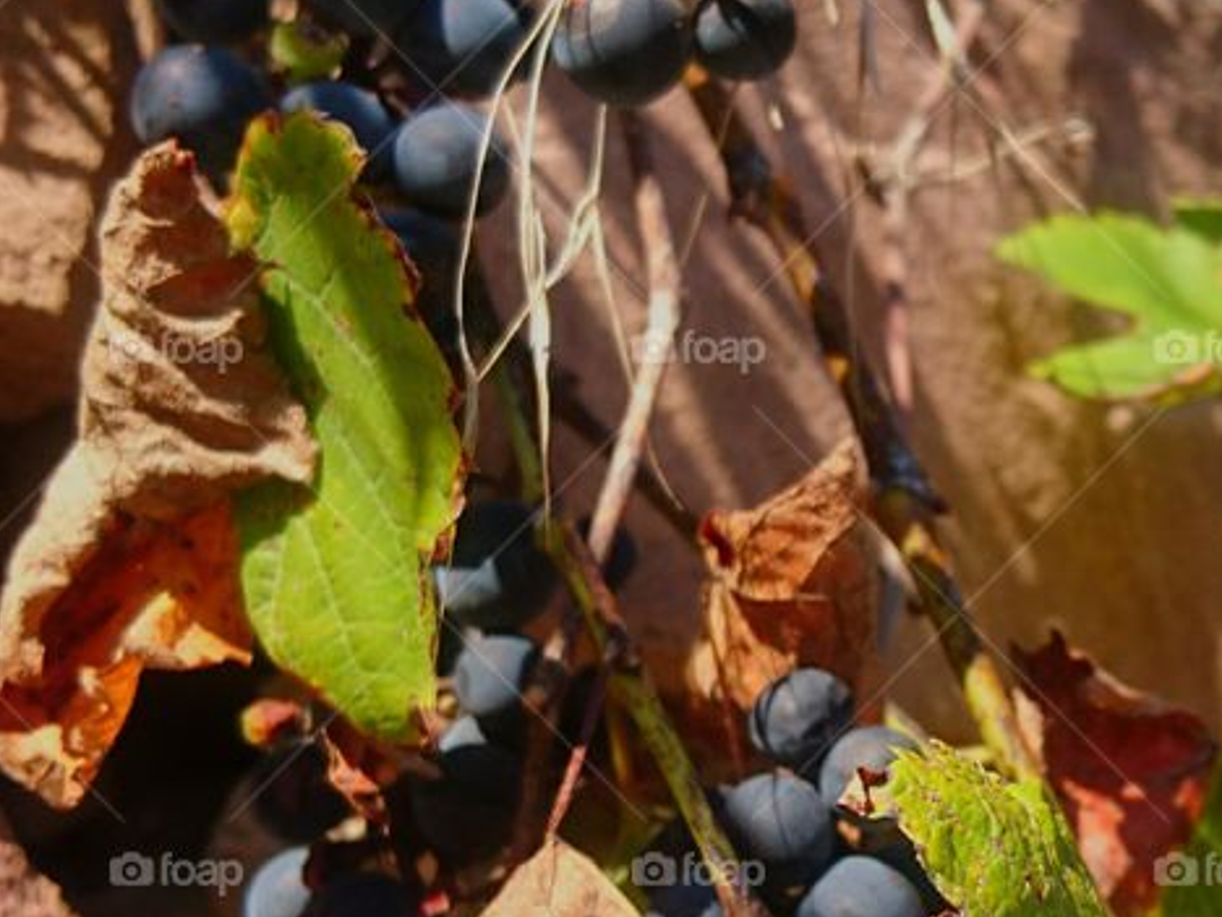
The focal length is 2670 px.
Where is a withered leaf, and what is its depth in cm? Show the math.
Pixel: (142, 489)
Endpoints: (48, 798), (215, 207)
Apparent size = sqrt((215 - 48)^2 + (798 - 207)^2) = 614 px
Physical size ≈ 6.2 cm
Depth = focal length * physical size / apparent size = 2670 * 6.2 / 614 = 27.0 cm
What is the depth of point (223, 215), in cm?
27.0
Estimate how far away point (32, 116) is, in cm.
31.1
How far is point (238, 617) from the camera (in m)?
0.275
